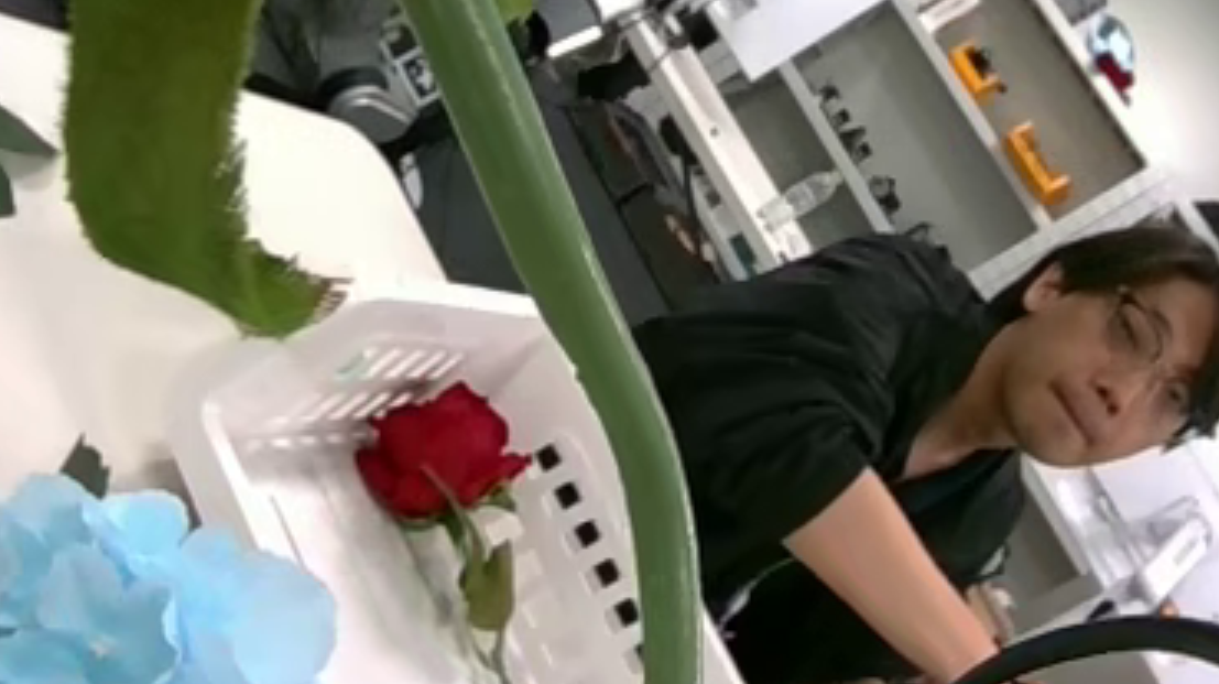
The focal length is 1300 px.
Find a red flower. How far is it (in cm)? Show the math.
Position in the image: (444, 451)
Endpoints: (375, 492), (500, 417)
Apparent size = √((500 - 375)² + (492 - 417)²) = 146 px
True size ≈ 8.0 cm
Depth = focal length × true size / apparent size = 1300 × 8.0 / 146 = 71.2 cm
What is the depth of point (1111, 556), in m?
2.792
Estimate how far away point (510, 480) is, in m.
0.751
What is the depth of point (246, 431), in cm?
60.4
